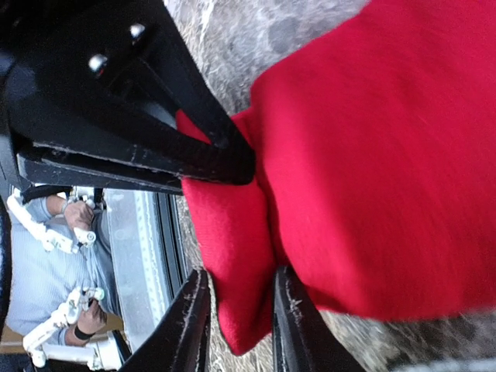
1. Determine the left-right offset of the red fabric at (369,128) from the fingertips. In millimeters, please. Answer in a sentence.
Compared with the fingertips, the red fabric at (369,128) sits off to the side by 30 millimeters right.
